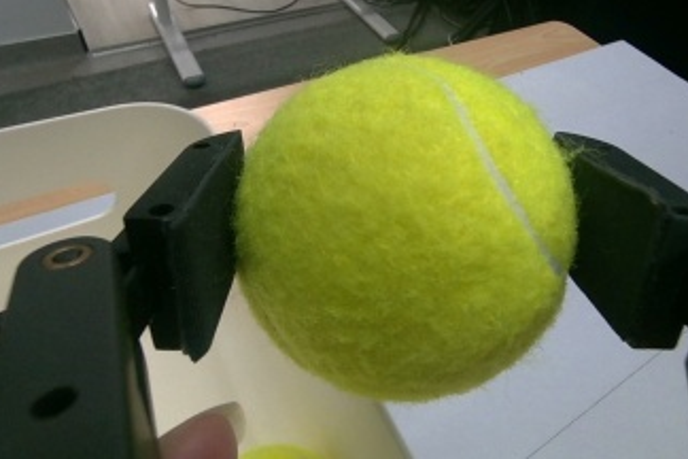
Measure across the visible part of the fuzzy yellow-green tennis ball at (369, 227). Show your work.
True size ≈ 6.7 cm
Endpoints: (236, 227), (576, 227)
Apparent size = 576 − 236 = 340 px
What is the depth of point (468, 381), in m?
0.086
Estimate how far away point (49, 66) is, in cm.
149.6
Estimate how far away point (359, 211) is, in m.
0.077
